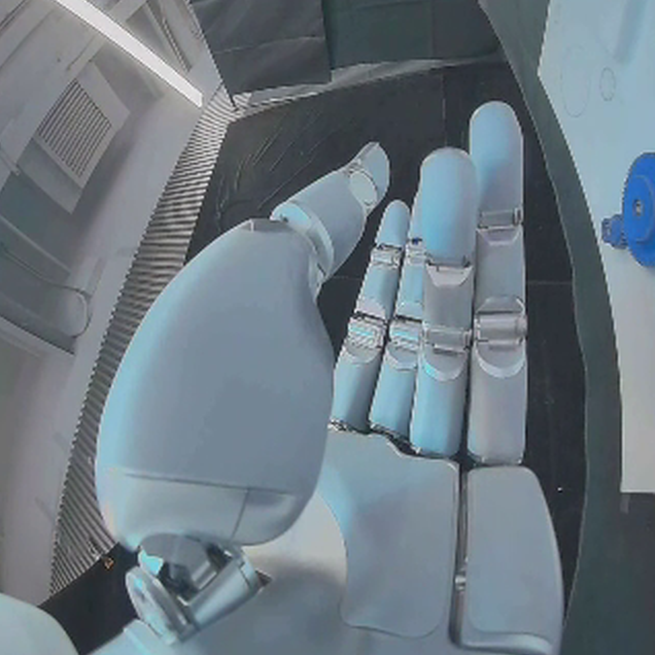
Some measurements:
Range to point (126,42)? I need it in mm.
Looks like 901 mm.
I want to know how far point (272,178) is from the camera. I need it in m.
Depth: 1.018 m.
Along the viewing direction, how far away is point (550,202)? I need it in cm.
70.4 cm, roughly.
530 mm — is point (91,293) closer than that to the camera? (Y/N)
N
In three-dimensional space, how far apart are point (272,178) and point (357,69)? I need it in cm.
I'd say 59.5 cm.
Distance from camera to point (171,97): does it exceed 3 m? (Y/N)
N
